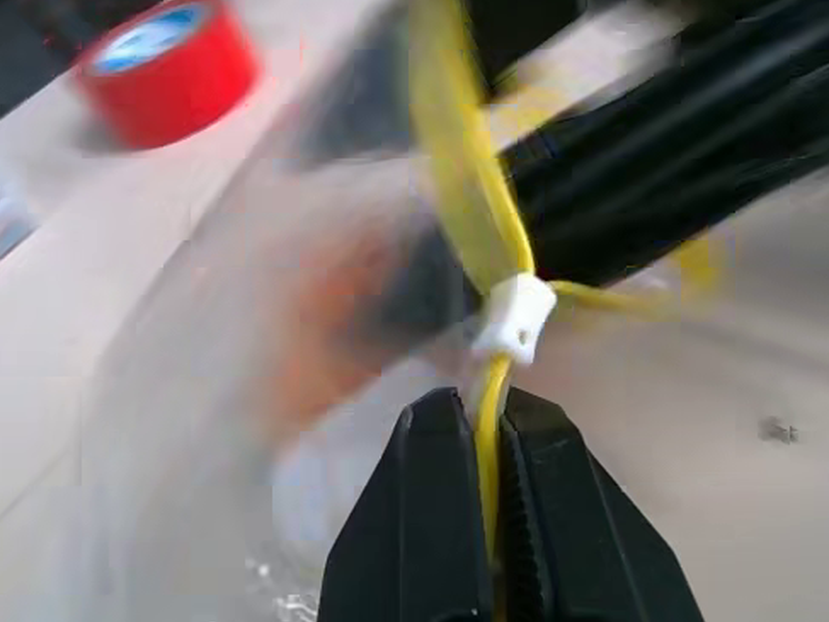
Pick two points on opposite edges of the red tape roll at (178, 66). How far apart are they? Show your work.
True size ≈ 10.0 cm
Opposite edges: (98, 111), (242, 32)
Size in pixels = √((242 - 98)² + (111 - 32)²) = 164 px
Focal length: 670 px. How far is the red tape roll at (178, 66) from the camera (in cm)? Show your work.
Depth = focal length × true size / size in pixels = 670 × 10.0 / 164 = 40.9 cm
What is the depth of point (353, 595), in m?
0.061
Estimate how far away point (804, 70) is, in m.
0.104
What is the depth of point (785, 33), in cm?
10.4
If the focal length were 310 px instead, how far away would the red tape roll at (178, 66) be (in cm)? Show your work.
Depth = focal length × true size / size in pixels = 310 × 10.0 / 164 = 18.9 cm
